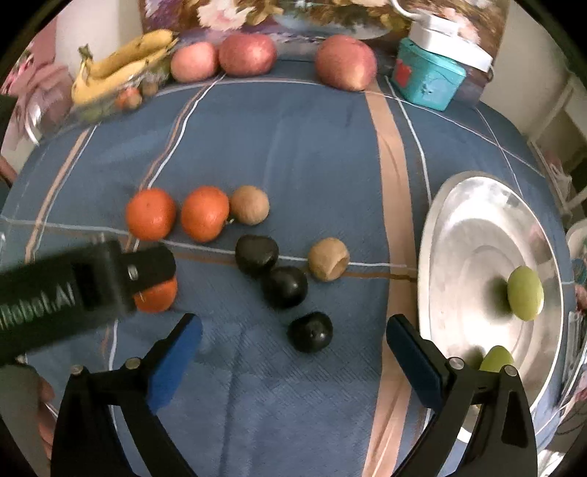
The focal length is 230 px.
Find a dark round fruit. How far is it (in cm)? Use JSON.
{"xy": [310, 332], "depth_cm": 11.1}
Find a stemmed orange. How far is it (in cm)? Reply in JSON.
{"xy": [156, 295], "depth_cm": 11.1}
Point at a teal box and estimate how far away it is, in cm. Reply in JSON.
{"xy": [426, 79], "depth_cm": 17.2}
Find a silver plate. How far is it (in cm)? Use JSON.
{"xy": [462, 228], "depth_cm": 15.0}
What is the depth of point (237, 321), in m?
0.127
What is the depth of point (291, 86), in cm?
20.6
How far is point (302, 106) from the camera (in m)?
0.189
